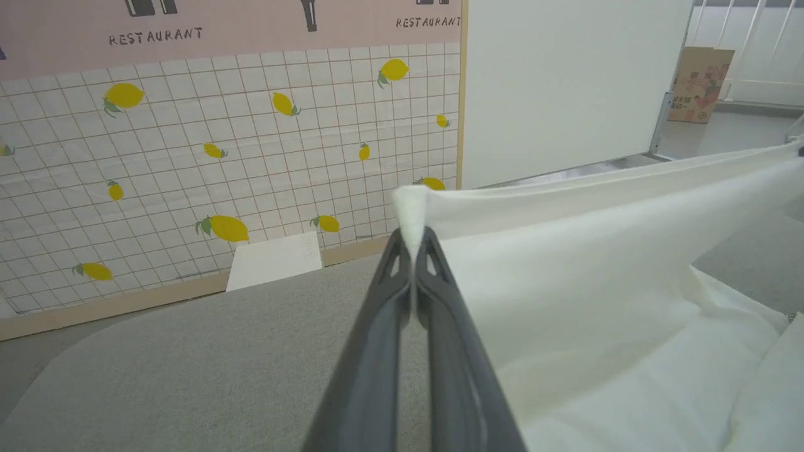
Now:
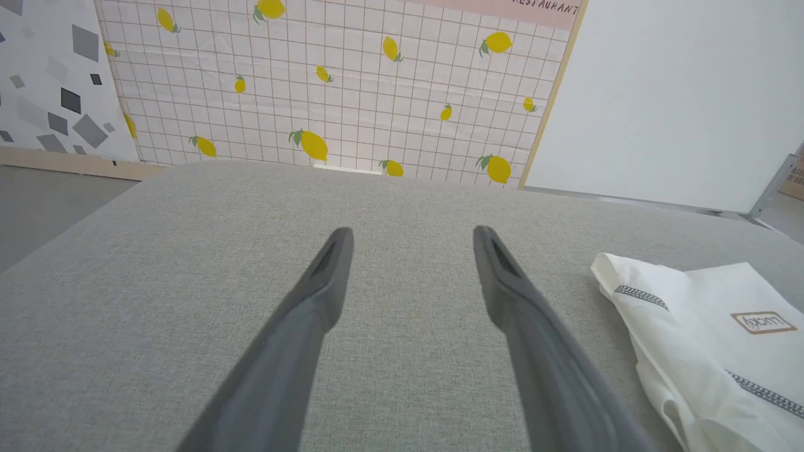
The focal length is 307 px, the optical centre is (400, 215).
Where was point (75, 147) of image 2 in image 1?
out of view
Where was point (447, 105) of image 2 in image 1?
[363, 144]
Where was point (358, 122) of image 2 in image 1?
[273, 189]
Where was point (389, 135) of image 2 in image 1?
[312, 192]
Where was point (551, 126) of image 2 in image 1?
[466, 130]
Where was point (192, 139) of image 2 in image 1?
[76, 269]
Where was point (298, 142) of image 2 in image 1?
[208, 230]
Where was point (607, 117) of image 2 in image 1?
[512, 108]
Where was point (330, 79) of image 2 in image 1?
[224, 153]
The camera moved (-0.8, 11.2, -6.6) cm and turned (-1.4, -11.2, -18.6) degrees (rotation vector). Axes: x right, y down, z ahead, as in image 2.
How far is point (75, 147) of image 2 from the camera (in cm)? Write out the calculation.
Same point in image 1: out of view, so can't triangulate
Depth ≈ 98.2 cm
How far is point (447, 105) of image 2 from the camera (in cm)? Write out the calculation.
Same point in image 1: (363, 144)
Lens distortion: small
With the camera's turn undone = (363, 144) rotated by (1.4, 11.2, 18.6) degrees = (448, 137)
Disparity in y = 137 - 105 = 32 px
Pixels from centre = 137 - 215 = -78 px
Depth = (focal length × move down - pixels from centre × move ahead) / disparity = (307 × 11.2 - (-78) × (-6.6)) / 32 = (3438.4 - 514.8) / 32 = 2923.6 / 32 = 91.4 cm
